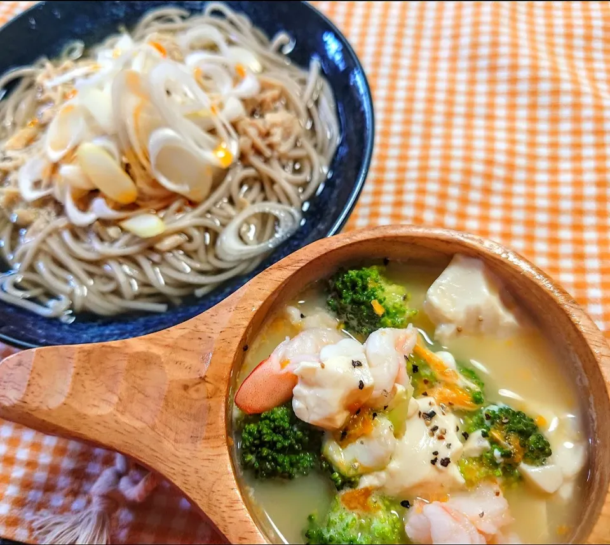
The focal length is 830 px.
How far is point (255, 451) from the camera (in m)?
0.287
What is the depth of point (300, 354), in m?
0.292
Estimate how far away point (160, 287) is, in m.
0.402
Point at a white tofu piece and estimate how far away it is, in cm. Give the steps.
Pixel: (420, 456)
Edge pixels: (393, 495), (452, 414)
Apparent size = √((452 - 393)² + (495 - 414)²) = 100 px
Physical size ≈ 3.4 cm
Depth = focal length · physical size / apparent size = 830 · 3.4 / 100 = 28.2 cm
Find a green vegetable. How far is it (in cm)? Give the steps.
Pixel: (358, 522)
Edge pixels: (306, 528), (400, 518)
Apparent size = √((400 - 306)² + (528 - 518)²) = 95 px
Physical size ≈ 3.2 cm
Depth = focal length · physical size / apparent size = 830 · 3.2 / 95 = 28.0 cm
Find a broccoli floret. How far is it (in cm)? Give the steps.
Pixel: (506, 443)
Edge pixels: (459, 463), (539, 430)
Apparent size = √((539 - 459)² + (463 - 430)²) = 87 px
Physical size ≈ 3.0 cm
Depth = focal length · physical size / apparent size = 830 · 3.0 / 87 = 28.6 cm
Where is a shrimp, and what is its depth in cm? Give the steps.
Pixel: (462, 519)
Edge pixels: (405, 525), (509, 514)
Apparent size = √((509 - 405)² + (525 - 514)²) = 105 px
Physical size ≈ 3.4 cm
Depth = focal length · physical size / apparent size = 830 · 3.4 / 105 = 26.9 cm
